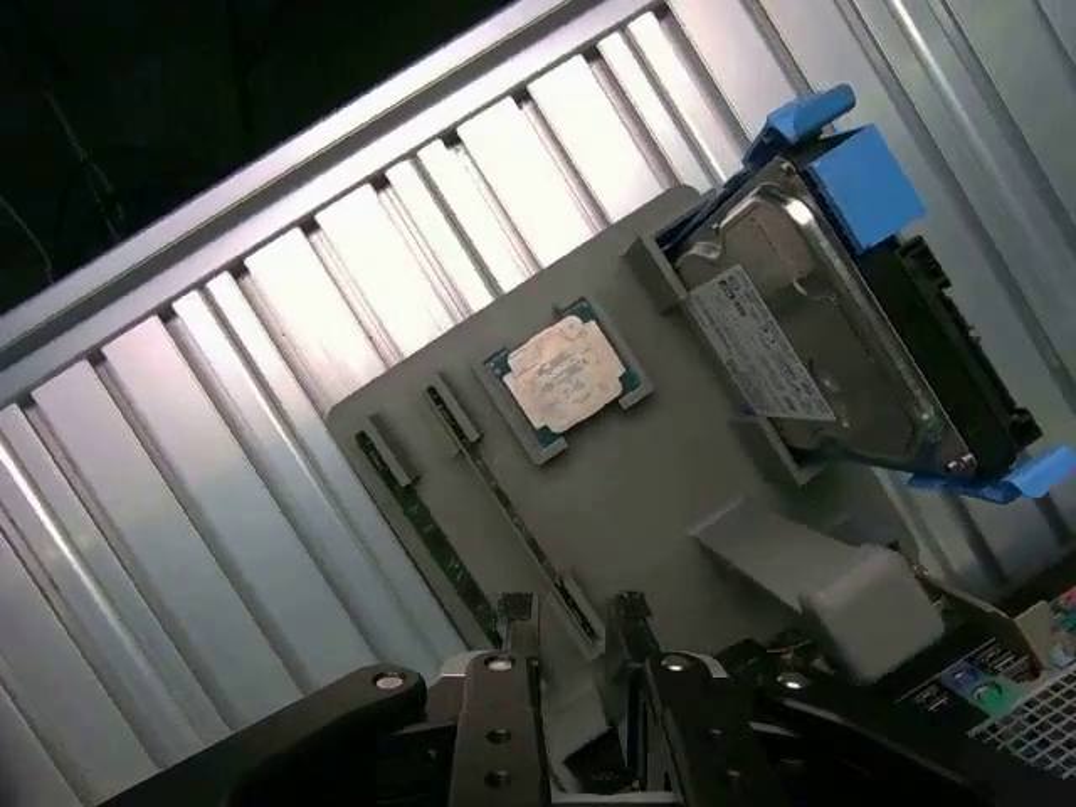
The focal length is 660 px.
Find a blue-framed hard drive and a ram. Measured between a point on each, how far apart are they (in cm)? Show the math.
Blue-framed hard drive: pixel (824, 320), depth ≈ 18.8 cm
Ram: pixel (511, 513), depth ≈ 30.8 cm
Offset across the image ≈ 11.9 cm
Depth offset = 30.8 − 18.8 = 12.0 cm
Distance = √(offset across the image² + depth offset²) = √(11.9² + 12.0²) = 16.9 cm
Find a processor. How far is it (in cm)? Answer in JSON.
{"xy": [564, 372], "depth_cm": 29.7}
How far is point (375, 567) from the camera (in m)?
0.317
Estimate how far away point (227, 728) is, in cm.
31.5
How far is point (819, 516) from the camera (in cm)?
31.6
